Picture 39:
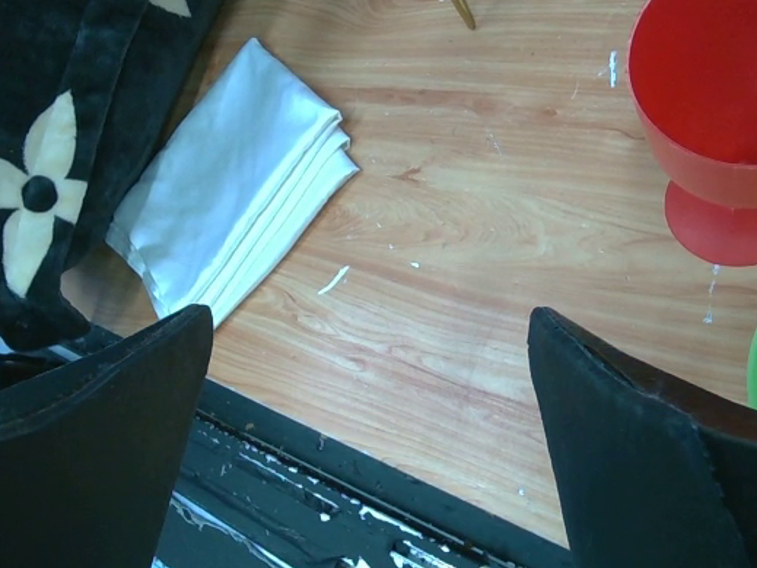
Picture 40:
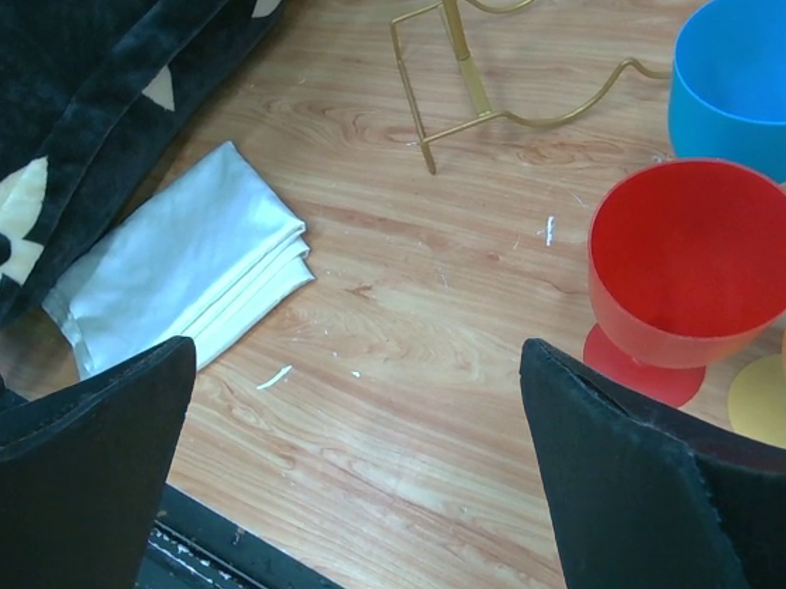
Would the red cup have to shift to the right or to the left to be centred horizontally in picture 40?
left

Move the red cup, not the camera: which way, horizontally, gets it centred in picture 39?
left

